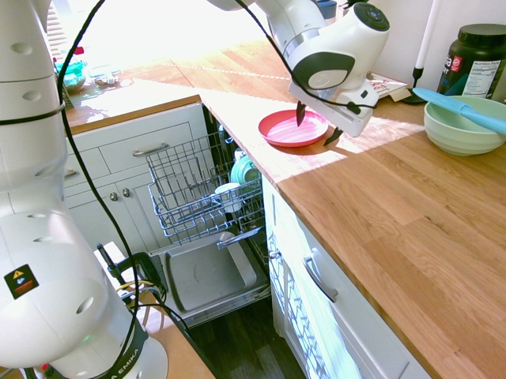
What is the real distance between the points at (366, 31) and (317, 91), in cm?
19.7
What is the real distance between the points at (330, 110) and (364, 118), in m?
0.08
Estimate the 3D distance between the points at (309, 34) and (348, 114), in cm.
21.7
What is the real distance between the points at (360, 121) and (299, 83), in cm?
18.1
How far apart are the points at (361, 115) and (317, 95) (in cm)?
11.7
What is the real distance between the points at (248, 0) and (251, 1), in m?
0.006
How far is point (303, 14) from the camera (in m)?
0.53
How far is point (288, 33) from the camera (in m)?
0.54
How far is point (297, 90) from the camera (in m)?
0.72
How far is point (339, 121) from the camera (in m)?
0.70
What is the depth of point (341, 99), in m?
0.62
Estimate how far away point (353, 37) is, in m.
0.50
